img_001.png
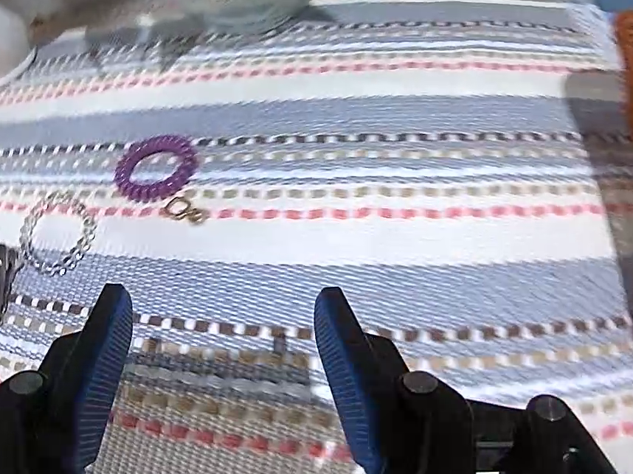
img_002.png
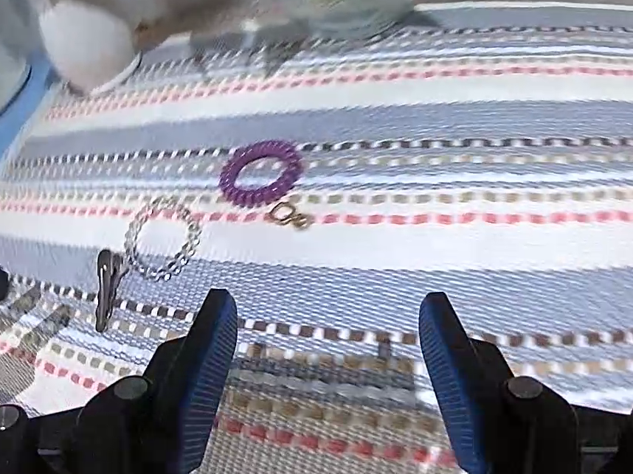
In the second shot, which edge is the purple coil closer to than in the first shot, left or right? Right
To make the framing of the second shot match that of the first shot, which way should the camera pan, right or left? Right
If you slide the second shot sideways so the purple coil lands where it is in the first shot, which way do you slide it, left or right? Left
